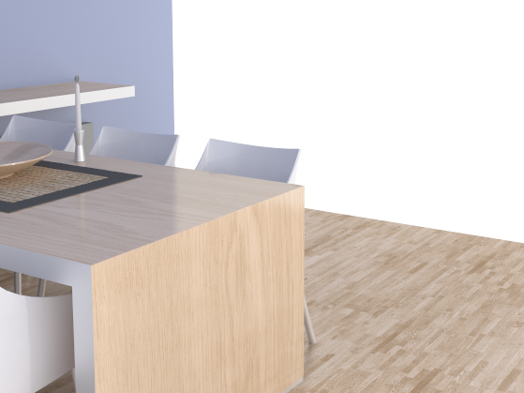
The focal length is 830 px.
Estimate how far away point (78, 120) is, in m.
3.24
